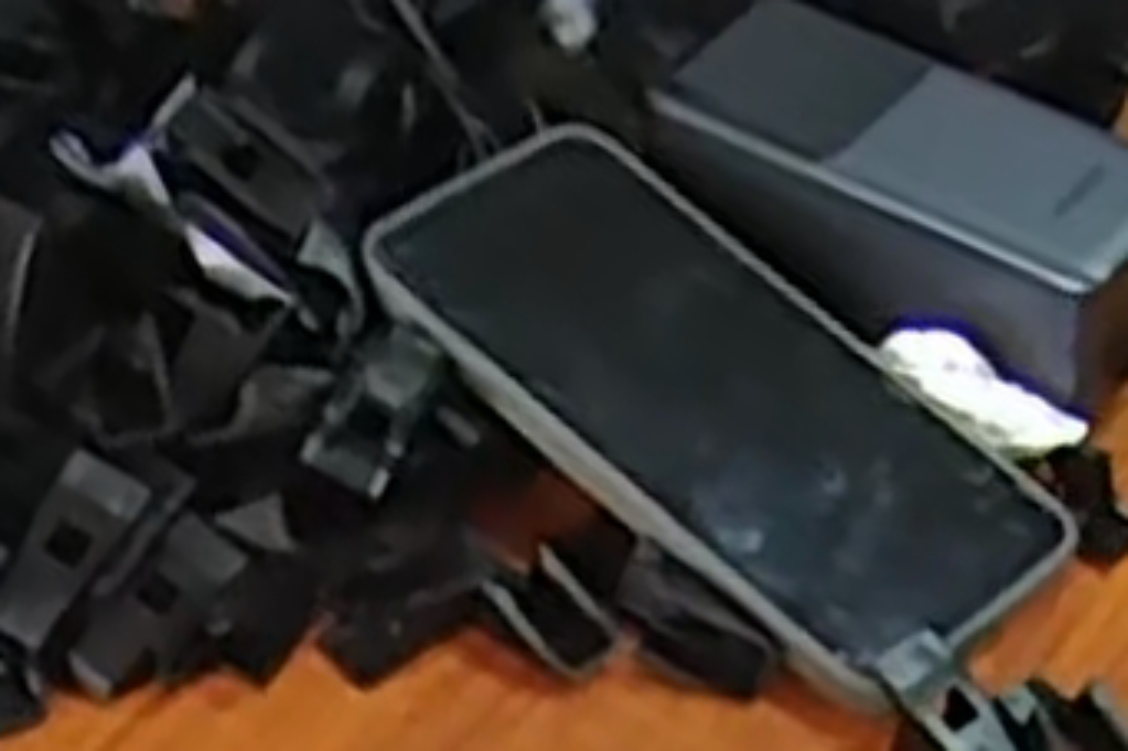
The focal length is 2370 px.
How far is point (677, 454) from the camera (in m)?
0.52
